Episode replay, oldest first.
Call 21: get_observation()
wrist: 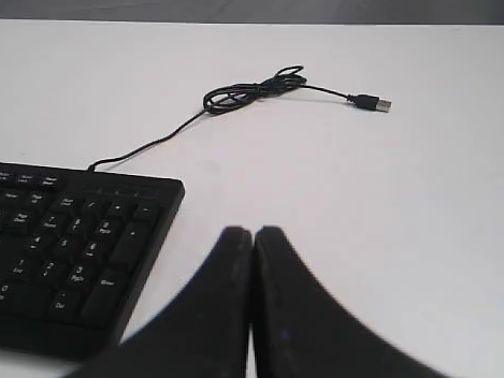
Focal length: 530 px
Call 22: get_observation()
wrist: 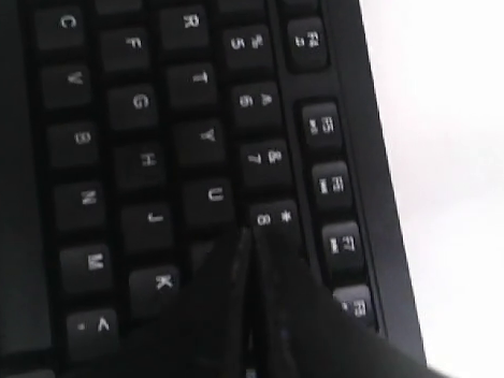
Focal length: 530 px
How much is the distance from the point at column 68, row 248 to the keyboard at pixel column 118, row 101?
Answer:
Approx. 4.6cm.
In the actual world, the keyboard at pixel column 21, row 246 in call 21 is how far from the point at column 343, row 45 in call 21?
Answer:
Approx. 42.1cm.
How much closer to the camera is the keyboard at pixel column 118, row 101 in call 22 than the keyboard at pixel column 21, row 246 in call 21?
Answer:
17.7cm.
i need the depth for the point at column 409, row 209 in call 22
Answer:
Approx. 18.2cm.
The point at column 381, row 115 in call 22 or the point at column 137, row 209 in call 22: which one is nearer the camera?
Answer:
The point at column 137, row 209 in call 22.
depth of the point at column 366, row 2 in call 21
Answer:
Approx. 106.7cm.
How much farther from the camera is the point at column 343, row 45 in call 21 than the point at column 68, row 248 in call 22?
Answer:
45.2cm.
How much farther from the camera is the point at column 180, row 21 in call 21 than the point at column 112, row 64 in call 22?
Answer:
98.7cm.
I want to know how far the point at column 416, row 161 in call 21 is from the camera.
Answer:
Approx. 43.6cm.
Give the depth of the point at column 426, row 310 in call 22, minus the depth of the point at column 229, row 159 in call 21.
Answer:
-26.3cm.
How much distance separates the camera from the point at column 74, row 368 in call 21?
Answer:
Approx. 29.7cm.
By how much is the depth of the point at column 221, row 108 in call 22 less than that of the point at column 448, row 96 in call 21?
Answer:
35.2cm.
